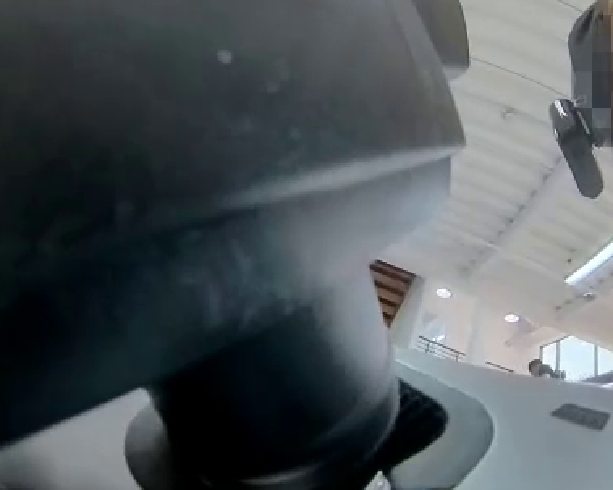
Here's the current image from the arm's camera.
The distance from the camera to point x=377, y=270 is 425cm.
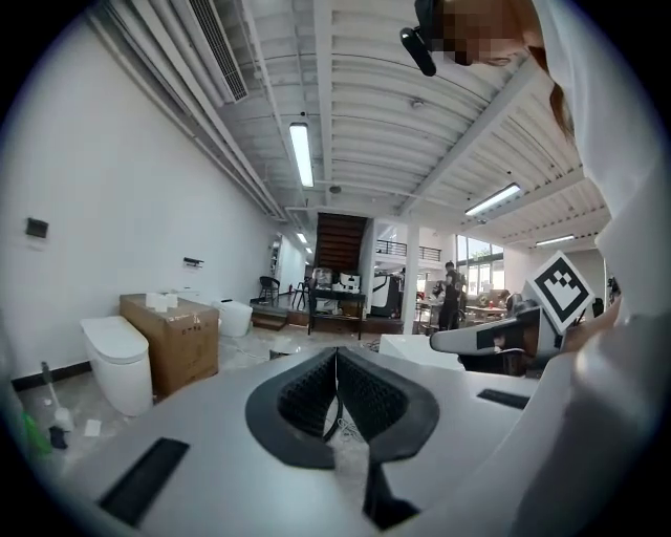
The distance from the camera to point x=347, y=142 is 180cm.
